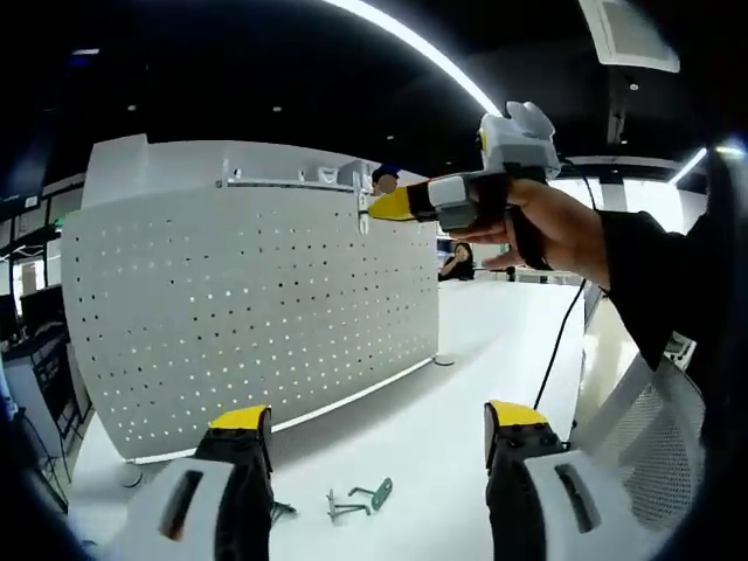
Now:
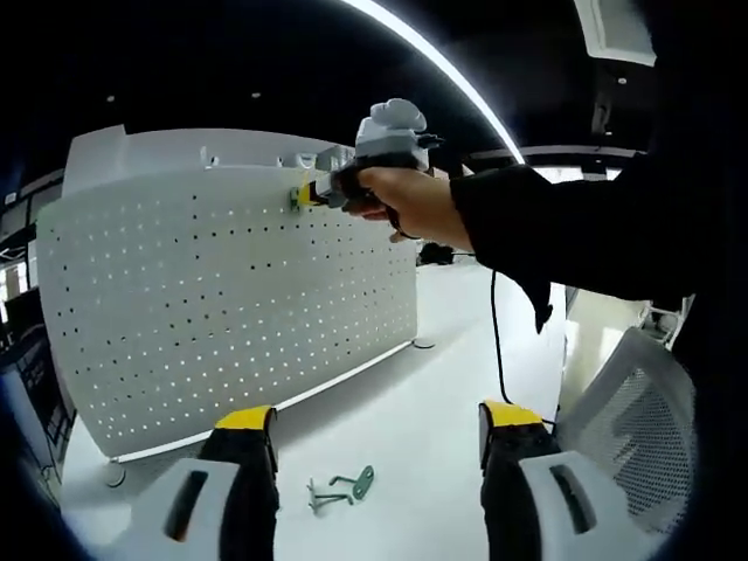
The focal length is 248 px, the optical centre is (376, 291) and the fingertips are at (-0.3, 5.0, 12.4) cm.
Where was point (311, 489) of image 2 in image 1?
[330, 499]
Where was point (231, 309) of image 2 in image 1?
[258, 324]
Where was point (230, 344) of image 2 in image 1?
[255, 358]
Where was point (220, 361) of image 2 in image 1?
[244, 374]
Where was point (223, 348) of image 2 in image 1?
[248, 362]
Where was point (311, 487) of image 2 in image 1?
[330, 497]
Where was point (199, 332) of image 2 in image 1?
[224, 346]
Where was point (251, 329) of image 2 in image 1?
[277, 344]
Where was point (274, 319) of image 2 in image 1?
[299, 335]
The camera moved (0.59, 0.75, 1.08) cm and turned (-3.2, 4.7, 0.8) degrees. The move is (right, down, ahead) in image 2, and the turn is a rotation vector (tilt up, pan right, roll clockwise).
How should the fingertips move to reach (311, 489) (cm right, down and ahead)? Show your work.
In image 1: (330, 499)
Lens distortion: too large to triangulate
Estimated depth ≈ 19.5 cm
Right of the camera ≈ -6.9 cm
Down from the camera ≈ 21.3 cm
From the fingertips = (right, down, depth) − fingertips = (-6.9, 21.3, 19.5) − (-0.3, 5.0, 12.4) = (-6.6, 16.3, 7.1) cm
Would closing now pinch that exact spot? no
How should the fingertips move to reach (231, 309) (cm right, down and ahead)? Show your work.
In image 1: (258, 324)
Lens distortion: too large to triangulate
Estimated depth ≈ 29.2 cm
Right of the camera ≈ -19.3 cm
Down from the camera ≈ 2.4 cm
From the fingertips = (right, down, depth) − fingertips = (-19.3, 2.4, 29.2) − (-0.3, 5.0, 12.4) = (-19.0, -2.6, 16.8) cm
Would closing now pinch that exact spot? no
